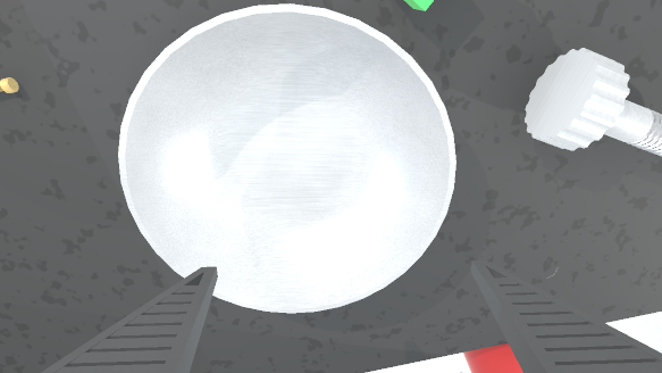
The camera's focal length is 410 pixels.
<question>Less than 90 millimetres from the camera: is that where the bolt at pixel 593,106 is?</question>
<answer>no</answer>
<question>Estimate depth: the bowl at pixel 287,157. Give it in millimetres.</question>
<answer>240 millimetres</answer>
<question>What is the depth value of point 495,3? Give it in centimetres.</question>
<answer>21.2 centimetres</answer>
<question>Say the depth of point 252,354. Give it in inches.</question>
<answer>12.2 inches</answer>
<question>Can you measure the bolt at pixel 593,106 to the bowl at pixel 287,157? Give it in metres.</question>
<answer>0.155 metres</answer>
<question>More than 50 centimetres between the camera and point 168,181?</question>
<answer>no</answer>
